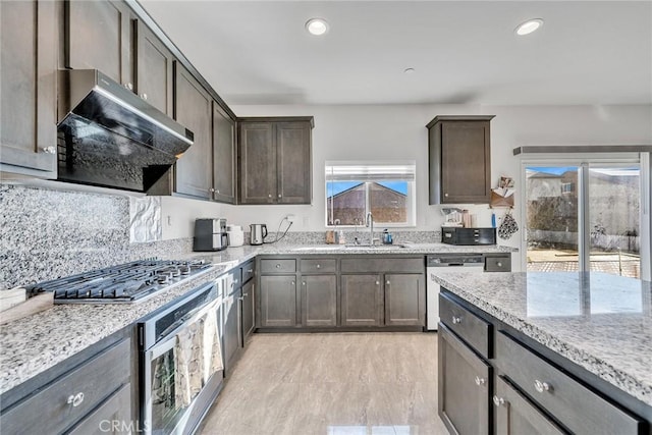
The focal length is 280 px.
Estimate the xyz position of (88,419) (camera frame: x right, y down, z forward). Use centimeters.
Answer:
(-72, 61, 86)

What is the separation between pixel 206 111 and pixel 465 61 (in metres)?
2.37

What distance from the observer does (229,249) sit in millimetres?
3057

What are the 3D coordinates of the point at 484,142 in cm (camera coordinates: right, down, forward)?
(181, -86, 324)

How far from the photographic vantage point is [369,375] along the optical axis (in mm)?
2215

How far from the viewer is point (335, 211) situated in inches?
143

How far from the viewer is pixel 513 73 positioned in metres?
2.83

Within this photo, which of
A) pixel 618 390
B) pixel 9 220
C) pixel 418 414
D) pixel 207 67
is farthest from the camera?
pixel 207 67

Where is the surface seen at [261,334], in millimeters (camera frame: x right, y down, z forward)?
(-683, 1238, 2998)

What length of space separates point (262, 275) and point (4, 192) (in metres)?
2.03

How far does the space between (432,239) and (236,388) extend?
267 centimetres

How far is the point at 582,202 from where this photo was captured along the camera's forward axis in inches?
146

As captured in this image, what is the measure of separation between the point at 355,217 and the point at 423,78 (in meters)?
1.72

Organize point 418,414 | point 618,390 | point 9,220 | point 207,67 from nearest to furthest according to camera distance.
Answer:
point 618,390 < point 9,220 < point 418,414 < point 207,67

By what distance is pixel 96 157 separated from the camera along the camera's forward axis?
1410 millimetres

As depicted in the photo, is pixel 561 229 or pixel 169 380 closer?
pixel 169 380

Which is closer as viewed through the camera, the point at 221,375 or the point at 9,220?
the point at 9,220

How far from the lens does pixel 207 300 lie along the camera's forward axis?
5.58 ft

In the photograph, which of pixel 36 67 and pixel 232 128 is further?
pixel 232 128

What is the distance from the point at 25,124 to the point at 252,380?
2012 mm

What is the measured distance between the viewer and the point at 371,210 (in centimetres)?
365

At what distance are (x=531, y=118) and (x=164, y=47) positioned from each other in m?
4.13

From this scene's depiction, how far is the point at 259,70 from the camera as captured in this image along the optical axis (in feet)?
8.93
